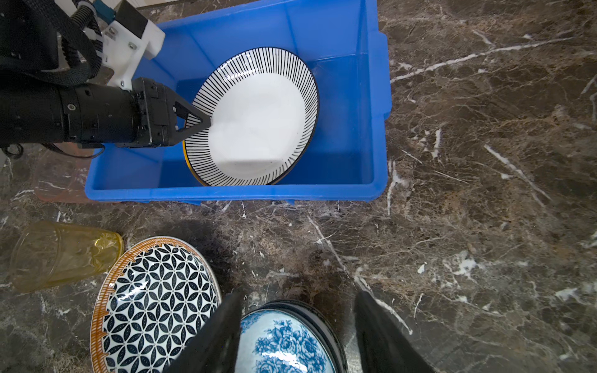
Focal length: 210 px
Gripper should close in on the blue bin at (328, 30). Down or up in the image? Up.
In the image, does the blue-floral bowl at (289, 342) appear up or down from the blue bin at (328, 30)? Down.
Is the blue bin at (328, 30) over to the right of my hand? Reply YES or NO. YES.
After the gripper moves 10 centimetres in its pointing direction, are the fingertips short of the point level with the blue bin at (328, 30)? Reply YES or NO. YES.
